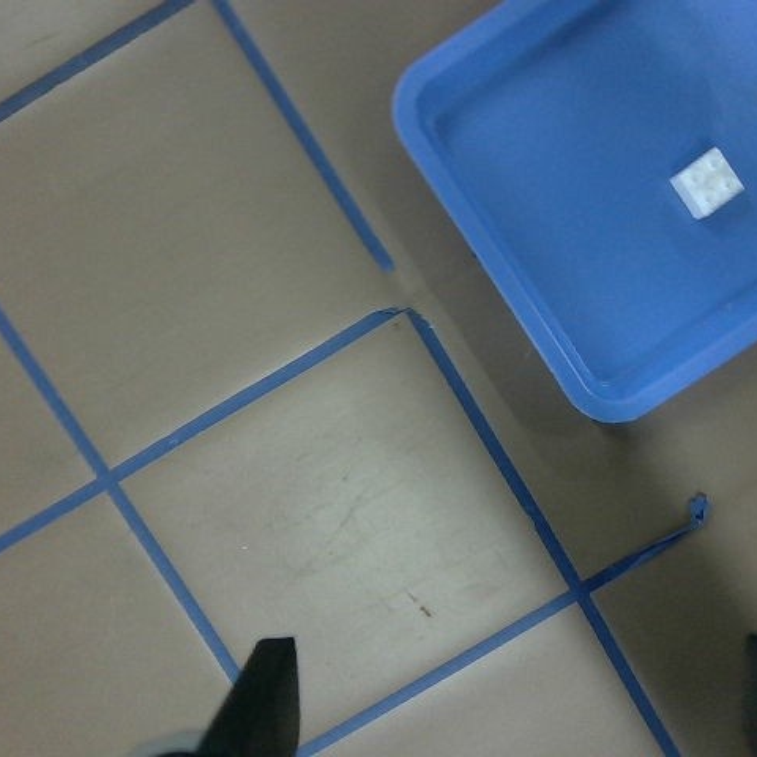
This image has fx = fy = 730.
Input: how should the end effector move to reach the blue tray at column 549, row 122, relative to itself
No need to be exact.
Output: Right 4 cm, up 20 cm, forward 35 cm
